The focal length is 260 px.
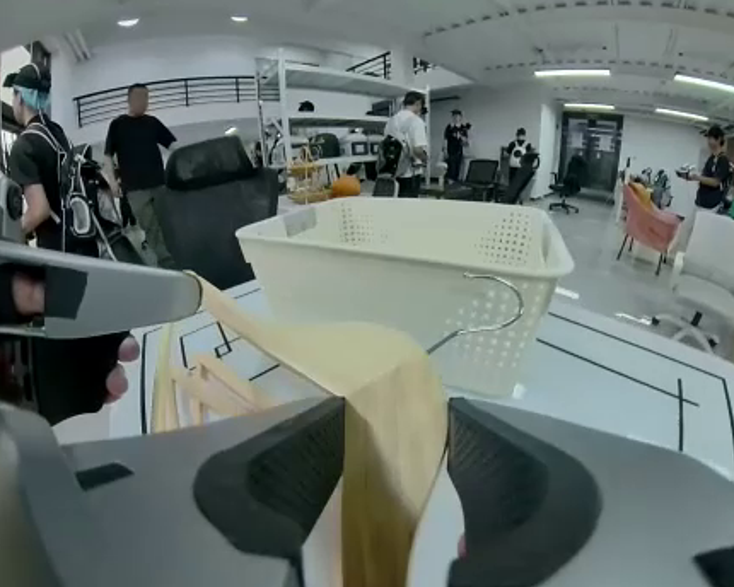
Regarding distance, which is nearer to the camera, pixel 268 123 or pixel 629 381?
pixel 629 381

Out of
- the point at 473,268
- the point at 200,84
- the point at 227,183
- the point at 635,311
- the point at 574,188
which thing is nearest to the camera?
the point at 473,268

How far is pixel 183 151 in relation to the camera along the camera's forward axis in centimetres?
82.6

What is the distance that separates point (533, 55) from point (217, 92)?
25.447 feet

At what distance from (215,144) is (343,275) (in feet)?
3.27

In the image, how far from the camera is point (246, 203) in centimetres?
95.6

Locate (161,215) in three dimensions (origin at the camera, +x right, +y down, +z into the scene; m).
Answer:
(-0.830, -0.290, 0.880)

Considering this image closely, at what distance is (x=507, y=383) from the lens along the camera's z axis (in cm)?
21.3

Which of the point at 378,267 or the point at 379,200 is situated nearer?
the point at 378,267

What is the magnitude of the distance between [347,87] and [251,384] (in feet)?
10.62

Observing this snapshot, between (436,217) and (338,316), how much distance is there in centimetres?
24.1

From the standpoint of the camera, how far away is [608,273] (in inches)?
76.67

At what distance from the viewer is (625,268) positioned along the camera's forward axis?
6.480 feet

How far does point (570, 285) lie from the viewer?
1857 millimetres

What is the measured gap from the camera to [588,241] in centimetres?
266.0

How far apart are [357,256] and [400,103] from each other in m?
3.80

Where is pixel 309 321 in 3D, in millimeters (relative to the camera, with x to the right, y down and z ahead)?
(-68, 34, 309)

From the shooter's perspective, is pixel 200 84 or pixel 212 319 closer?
pixel 212 319

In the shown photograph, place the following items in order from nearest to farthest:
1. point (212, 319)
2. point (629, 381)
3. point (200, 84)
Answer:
point (629, 381)
point (212, 319)
point (200, 84)

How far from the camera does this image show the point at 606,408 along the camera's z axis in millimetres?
187

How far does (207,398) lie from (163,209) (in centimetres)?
100.2

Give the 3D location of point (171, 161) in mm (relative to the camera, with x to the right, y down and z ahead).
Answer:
(-770, -488, 815)

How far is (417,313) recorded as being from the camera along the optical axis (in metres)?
0.22
